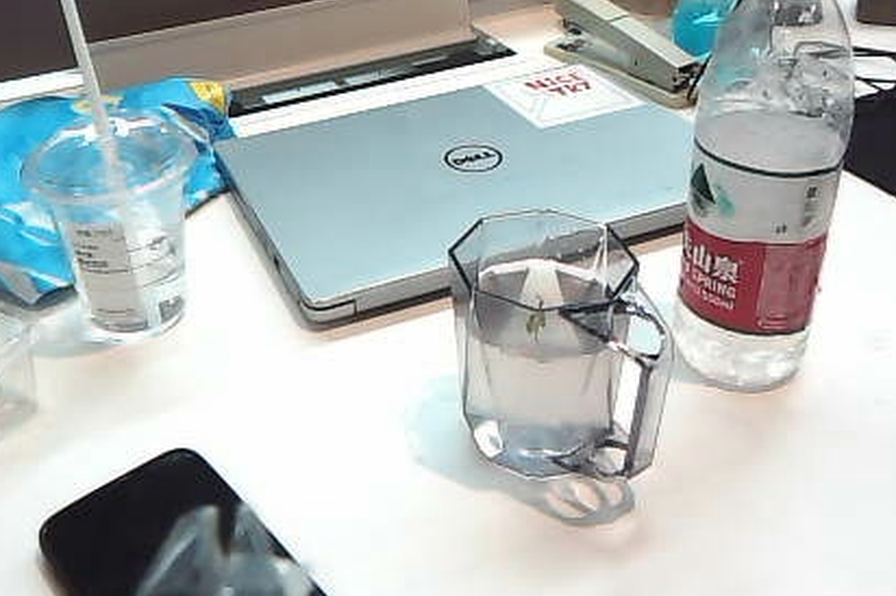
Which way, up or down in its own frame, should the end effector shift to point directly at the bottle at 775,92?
down
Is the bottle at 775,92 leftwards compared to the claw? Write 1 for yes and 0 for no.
0
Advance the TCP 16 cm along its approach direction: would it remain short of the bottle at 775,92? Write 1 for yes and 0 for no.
1
